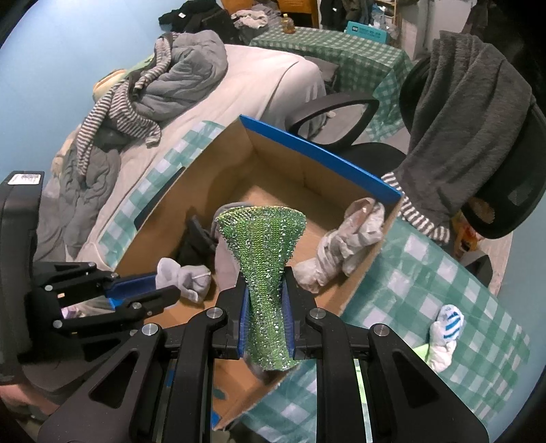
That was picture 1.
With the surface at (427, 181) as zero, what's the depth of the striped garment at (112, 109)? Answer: 28 cm
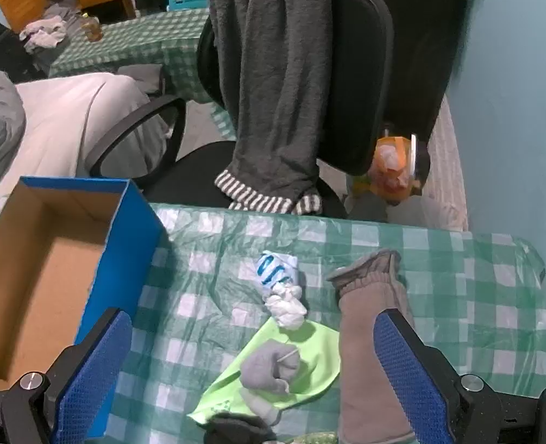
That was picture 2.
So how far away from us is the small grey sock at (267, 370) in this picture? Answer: 31 cm
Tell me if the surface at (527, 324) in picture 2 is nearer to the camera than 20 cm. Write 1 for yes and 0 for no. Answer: 0
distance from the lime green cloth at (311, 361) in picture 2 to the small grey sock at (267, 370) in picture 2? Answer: 6 cm
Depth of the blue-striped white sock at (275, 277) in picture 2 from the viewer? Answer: 36 cm
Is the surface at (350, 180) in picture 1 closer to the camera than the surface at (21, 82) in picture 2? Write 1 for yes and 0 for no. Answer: 1
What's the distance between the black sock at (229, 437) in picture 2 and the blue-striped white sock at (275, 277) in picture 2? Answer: 18 cm
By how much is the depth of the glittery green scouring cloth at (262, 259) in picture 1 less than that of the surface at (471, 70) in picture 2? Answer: 61 cm
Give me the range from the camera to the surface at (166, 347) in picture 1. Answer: 6 cm
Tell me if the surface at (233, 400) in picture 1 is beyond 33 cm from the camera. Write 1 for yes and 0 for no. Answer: 0
